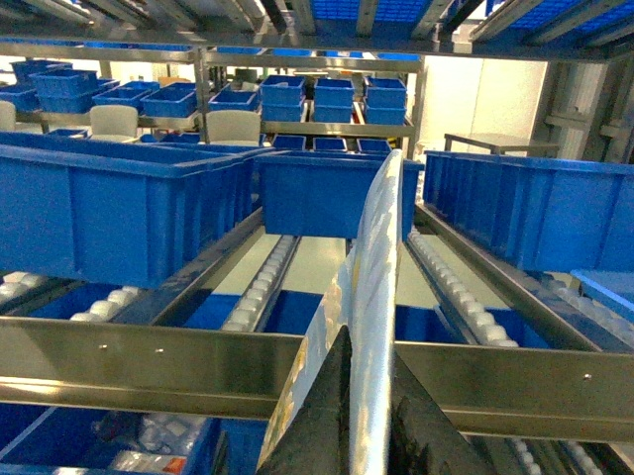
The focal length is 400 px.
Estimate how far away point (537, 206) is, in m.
0.60
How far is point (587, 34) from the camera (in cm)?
103.1
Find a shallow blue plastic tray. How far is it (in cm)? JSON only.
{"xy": [547, 213], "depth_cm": 58.3}
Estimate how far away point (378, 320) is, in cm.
8.6
